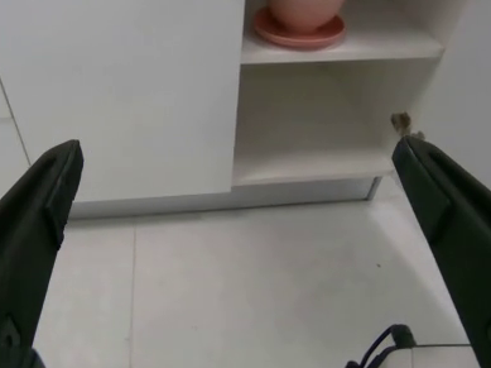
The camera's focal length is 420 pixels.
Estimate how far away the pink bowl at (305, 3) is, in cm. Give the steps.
True span ~ 12.7 cm
Edge pixels: (268, 3), (342, 3)
Span in the image = 342 - 268 = 74 px
Depth = focal length * true span / span in the image = 420 * 12.7 / 74 = 72.1 cm
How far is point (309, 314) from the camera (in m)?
0.788
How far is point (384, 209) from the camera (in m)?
0.989
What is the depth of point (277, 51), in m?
0.705
